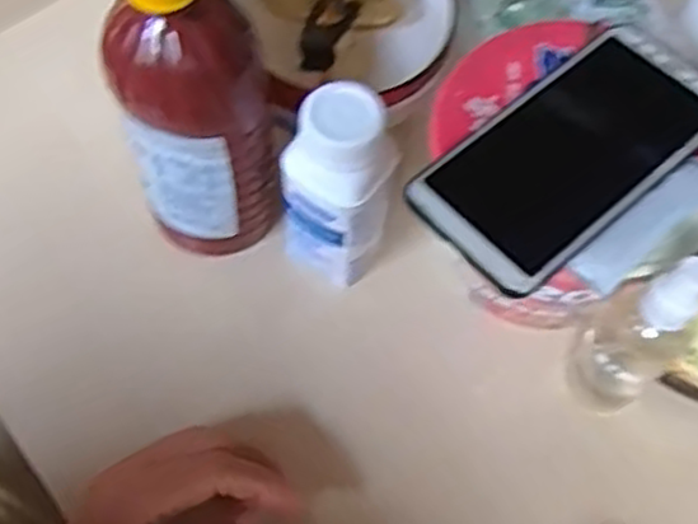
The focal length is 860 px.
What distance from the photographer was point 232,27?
38.7 cm

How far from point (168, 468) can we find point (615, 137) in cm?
26.4

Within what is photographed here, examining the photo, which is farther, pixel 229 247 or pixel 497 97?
pixel 229 247

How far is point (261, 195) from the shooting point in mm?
474

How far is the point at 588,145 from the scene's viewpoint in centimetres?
41.9

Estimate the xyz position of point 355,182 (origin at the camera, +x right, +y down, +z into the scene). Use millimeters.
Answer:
(3, -39, 415)

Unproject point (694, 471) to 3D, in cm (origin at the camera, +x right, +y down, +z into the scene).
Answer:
(18.2, 11.1, 47.2)

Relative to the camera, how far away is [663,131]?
0.419 metres

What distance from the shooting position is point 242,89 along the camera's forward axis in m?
0.400

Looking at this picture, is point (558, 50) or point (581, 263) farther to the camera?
point (558, 50)

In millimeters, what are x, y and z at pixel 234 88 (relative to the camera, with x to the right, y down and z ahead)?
(-54, -81, 396)

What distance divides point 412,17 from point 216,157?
0.186 metres

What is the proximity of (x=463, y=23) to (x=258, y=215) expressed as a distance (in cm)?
17.0

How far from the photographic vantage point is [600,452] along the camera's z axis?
0.477 metres

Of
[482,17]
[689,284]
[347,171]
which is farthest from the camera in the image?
[482,17]

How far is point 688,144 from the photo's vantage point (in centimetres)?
41.7

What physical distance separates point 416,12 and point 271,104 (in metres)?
0.123

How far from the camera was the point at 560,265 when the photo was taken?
38.7 centimetres

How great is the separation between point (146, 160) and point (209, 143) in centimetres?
5.9

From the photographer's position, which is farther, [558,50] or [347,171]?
[558,50]

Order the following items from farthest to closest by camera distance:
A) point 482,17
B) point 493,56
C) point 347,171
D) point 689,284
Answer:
1. point 482,17
2. point 493,56
3. point 347,171
4. point 689,284

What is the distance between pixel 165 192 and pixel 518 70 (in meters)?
0.200

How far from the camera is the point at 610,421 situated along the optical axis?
0.483m
